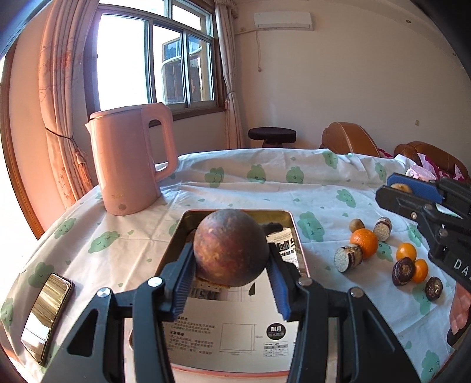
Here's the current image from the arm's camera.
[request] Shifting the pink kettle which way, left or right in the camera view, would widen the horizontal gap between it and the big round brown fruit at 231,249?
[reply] Left
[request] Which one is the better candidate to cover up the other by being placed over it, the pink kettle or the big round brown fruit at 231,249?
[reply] The pink kettle
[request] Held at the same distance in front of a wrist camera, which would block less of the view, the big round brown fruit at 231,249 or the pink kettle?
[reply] The big round brown fruit
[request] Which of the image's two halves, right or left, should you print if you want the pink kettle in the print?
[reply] Left
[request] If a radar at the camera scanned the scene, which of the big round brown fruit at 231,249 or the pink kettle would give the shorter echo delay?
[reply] The big round brown fruit
